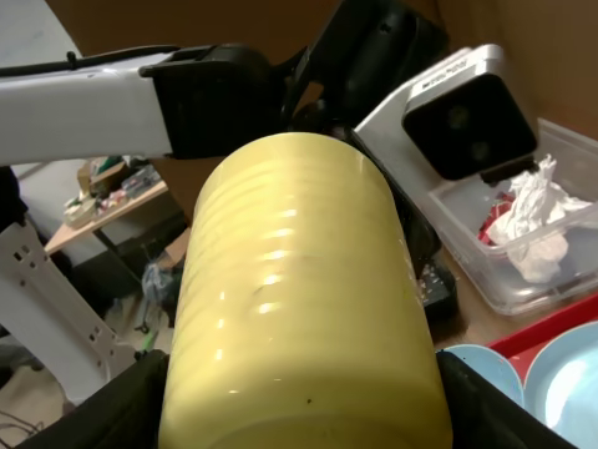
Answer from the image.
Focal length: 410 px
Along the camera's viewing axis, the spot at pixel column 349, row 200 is 10.0 centimetres out.
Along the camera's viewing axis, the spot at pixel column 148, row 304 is 234.9 centimetres out.
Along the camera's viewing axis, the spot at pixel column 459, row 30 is 84.2 centimetres out.
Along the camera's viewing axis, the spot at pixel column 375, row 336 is 7.7 centimetres out.
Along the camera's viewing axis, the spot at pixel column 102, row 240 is 233.7 centimetres out.
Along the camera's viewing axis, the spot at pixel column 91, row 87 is 23.3 centimetres out.
